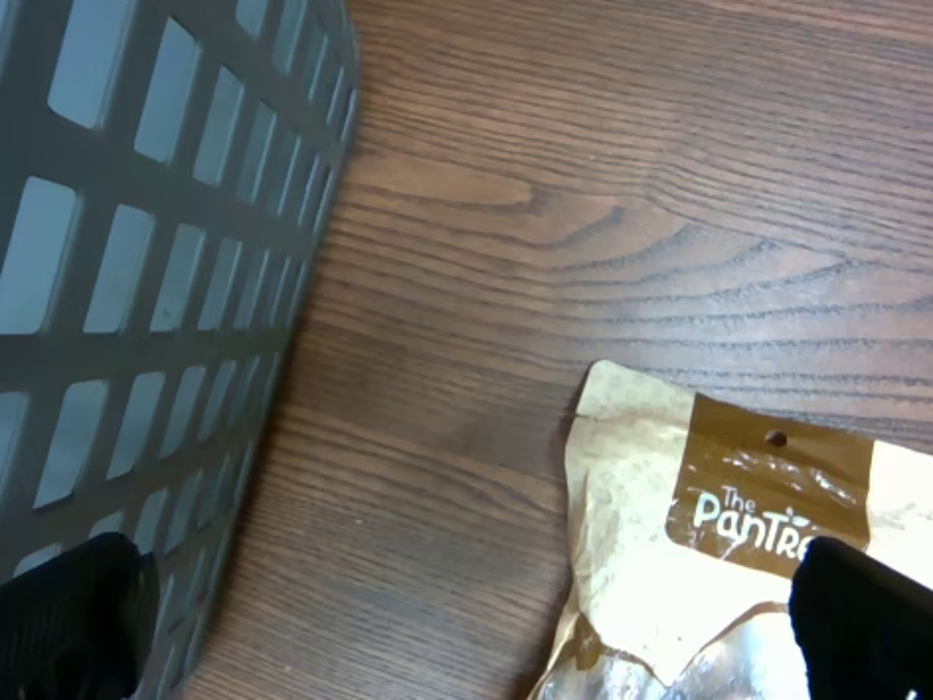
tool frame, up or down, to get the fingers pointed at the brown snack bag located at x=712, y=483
down

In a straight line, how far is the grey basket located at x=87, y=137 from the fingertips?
95 mm

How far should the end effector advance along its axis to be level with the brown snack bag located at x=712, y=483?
124 mm

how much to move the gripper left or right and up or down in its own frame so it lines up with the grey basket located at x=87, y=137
63 mm left, 56 mm up

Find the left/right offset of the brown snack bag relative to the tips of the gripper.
99 mm right

